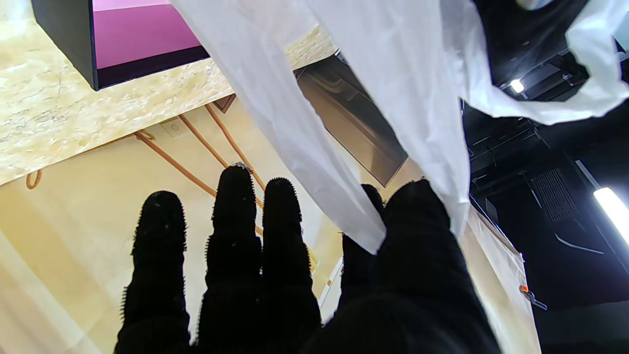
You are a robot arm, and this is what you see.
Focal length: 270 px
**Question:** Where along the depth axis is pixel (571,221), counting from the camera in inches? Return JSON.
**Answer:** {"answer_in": 84.3}

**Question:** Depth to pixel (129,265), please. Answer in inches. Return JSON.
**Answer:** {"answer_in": 14.3}

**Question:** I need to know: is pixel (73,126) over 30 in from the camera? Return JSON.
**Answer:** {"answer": false}

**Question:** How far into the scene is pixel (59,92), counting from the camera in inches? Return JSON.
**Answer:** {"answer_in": 11.0}

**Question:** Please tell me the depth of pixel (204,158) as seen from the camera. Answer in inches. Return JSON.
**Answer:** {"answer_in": 21.0}

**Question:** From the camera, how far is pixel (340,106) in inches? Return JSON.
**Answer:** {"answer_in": 32.5}

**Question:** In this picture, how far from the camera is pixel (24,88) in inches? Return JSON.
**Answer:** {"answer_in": 9.7}

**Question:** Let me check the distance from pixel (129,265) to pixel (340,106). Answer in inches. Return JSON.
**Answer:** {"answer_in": 26.3}

